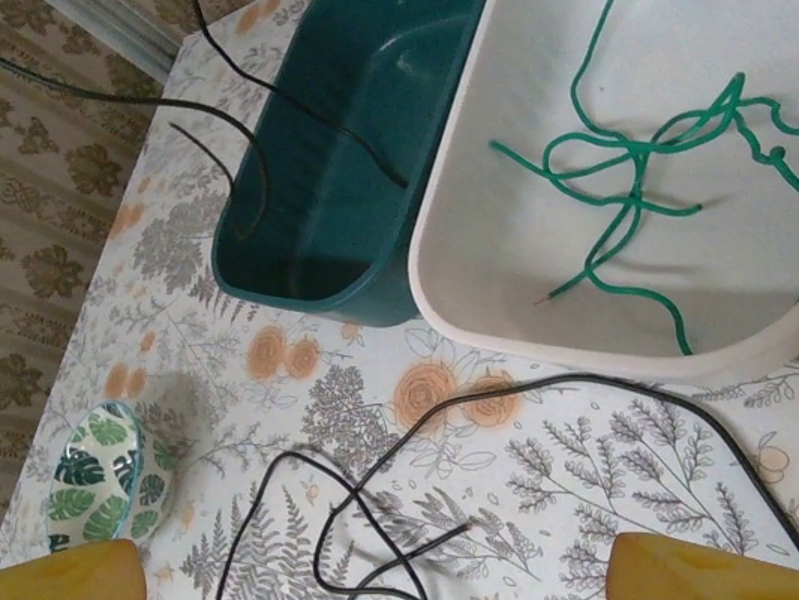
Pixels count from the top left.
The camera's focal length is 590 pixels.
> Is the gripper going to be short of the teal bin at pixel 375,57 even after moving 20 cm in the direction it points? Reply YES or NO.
YES
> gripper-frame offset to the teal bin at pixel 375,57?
right by 0.7 cm; up by 8.1 cm; forward by 41.3 cm
